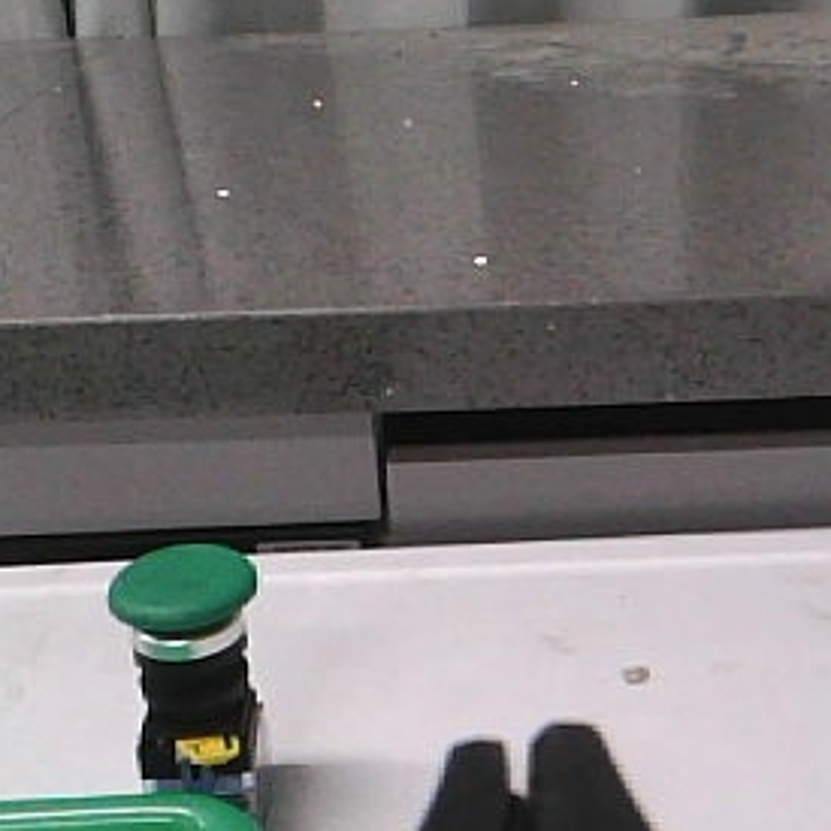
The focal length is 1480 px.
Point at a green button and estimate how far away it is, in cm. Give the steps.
Position in the image: (179, 587)
Endpoints: (110, 590), (255, 590)
Size in the image = 255 − 110 = 145 px
Actual size ≈ 3.7 cm
Distance = focal length × actual size ÷ size in the image = 1480 × 3.7 ÷ 145 = 37.8 cm
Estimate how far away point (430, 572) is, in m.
0.542
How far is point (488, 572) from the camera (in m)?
0.540
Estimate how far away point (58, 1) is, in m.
1.098
